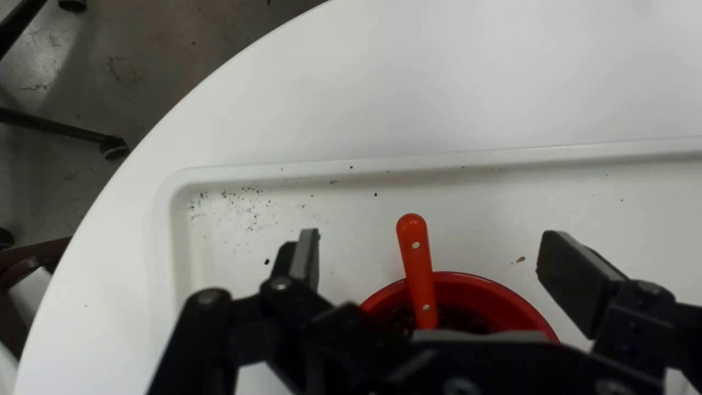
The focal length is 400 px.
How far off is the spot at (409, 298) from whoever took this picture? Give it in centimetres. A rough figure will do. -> 27
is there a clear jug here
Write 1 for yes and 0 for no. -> 0
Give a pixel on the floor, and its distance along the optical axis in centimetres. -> (180, 49), 107 cm
